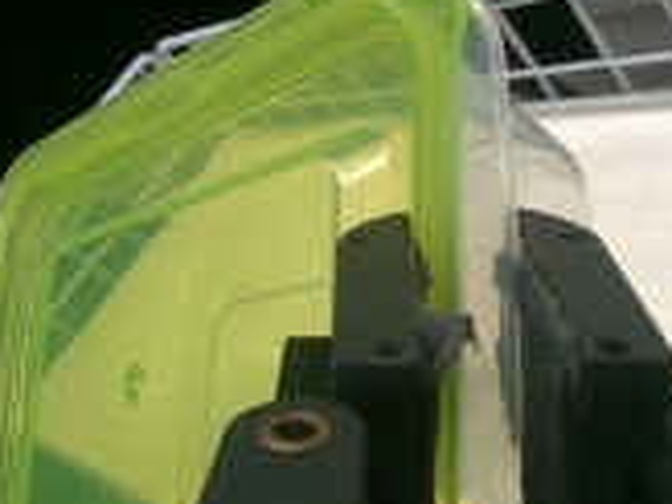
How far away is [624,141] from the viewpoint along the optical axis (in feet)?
0.751

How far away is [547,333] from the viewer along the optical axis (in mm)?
83

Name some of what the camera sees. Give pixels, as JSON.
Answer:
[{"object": "container", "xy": [194, 342]}]

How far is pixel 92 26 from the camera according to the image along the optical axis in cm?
123.6

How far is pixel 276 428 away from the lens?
0.073 meters

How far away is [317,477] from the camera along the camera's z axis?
66 mm

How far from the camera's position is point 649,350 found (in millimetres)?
75

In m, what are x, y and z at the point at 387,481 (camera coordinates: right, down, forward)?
(0.005, 0.020, 0.079)

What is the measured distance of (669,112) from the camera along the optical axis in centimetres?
22.5

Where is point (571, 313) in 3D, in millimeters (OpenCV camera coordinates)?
(22, 6, 81)

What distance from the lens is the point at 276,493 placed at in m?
0.065

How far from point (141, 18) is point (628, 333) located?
1.286 metres
